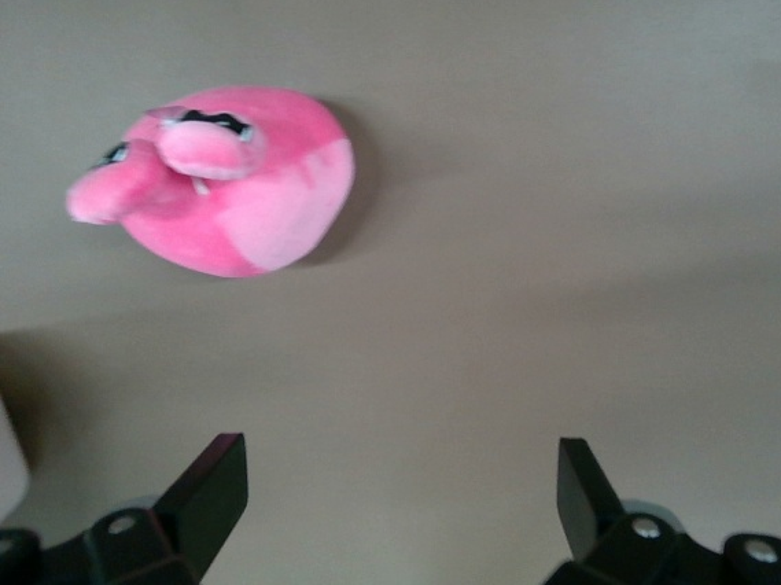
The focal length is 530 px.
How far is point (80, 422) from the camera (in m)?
0.55
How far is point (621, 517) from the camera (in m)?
0.11
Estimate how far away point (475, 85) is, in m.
0.48
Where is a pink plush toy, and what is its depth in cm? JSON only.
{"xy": [229, 179], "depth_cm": 31.3}
